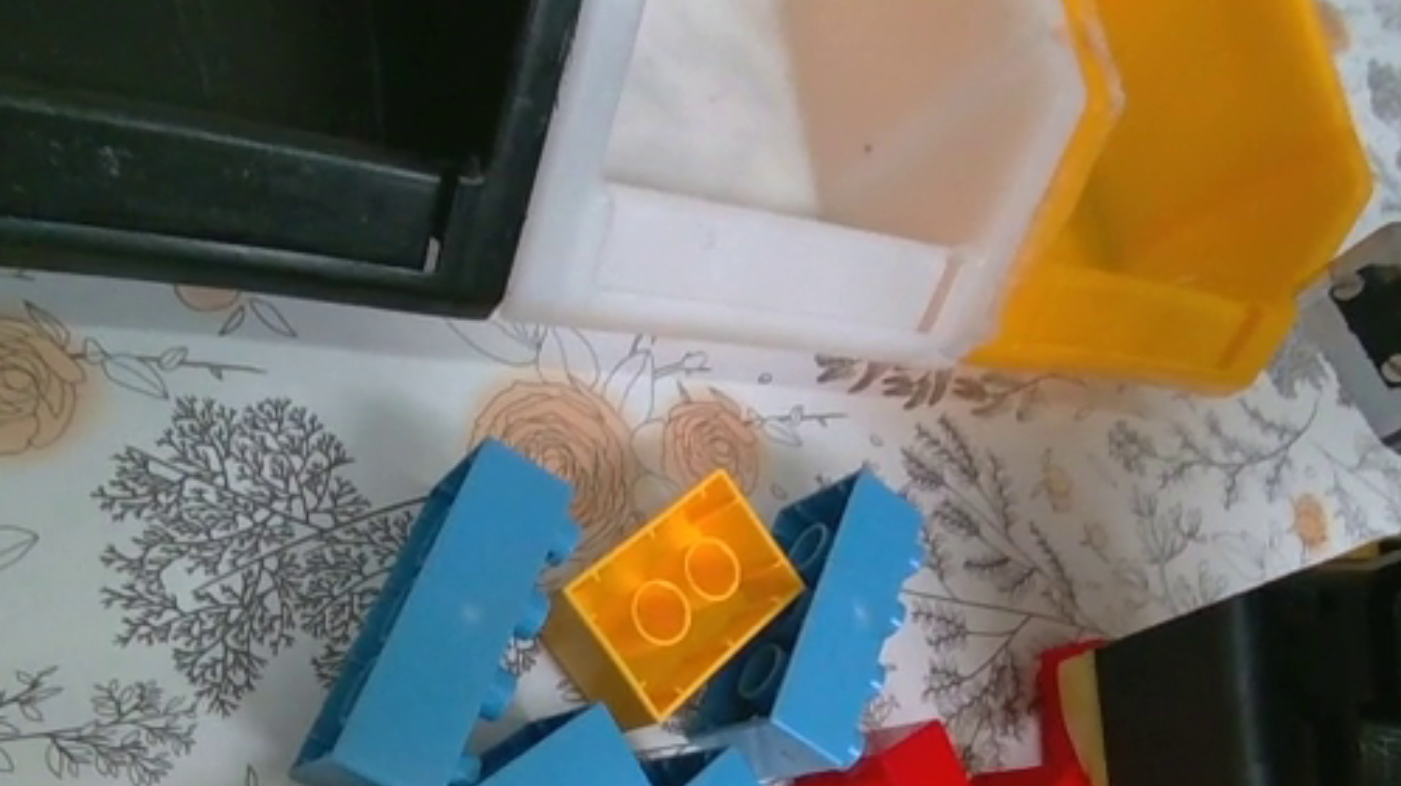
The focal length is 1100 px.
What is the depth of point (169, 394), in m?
0.202
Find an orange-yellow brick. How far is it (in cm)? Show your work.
Location: (697, 579)
Endpoints: (577, 681), (768, 534)
Span in pixels = sqrt((768 - 577)**2 + (681 - 534)**2) = 241 px
Physical span ~ 5.1 cm
Distance from the camera = focal length * physical span / span in pixels = 1100 * 5.1 / 241 = 23.3 cm
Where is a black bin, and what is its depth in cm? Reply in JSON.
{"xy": [254, 74], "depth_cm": 22.3}
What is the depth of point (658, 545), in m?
0.220
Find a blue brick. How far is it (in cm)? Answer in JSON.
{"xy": [422, 675], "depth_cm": 17.8}
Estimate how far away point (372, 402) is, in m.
0.221
